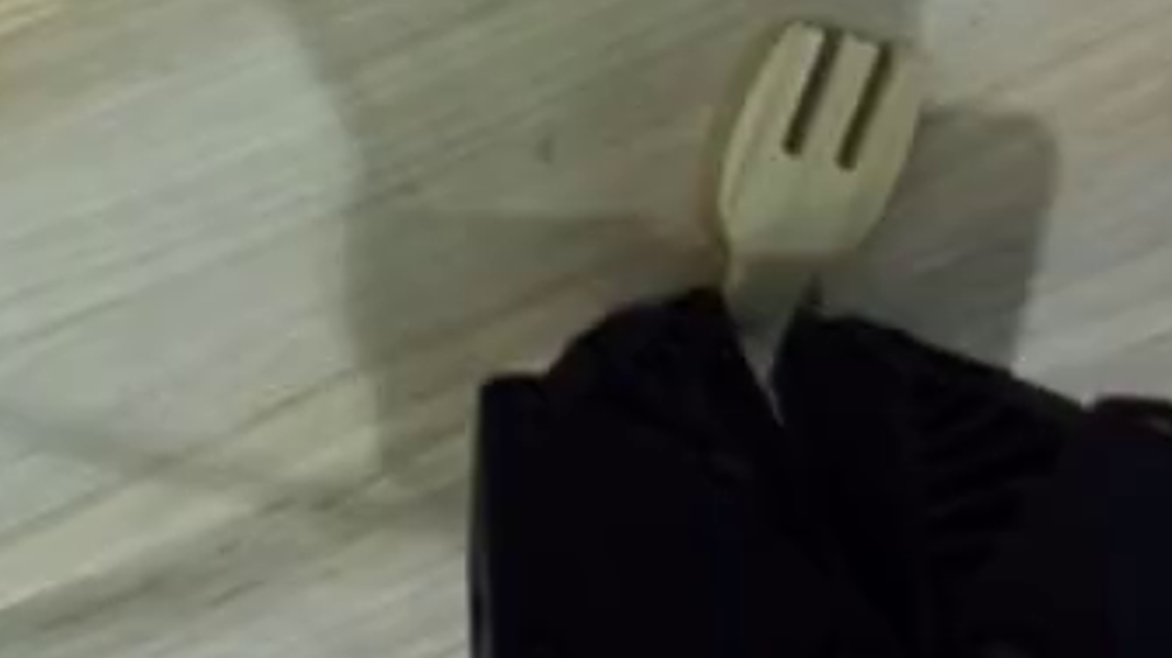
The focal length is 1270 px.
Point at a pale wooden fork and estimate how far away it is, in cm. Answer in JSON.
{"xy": [816, 145], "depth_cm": 20.1}
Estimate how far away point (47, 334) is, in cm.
20.8
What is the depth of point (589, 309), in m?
0.21
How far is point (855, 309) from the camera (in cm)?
20.7
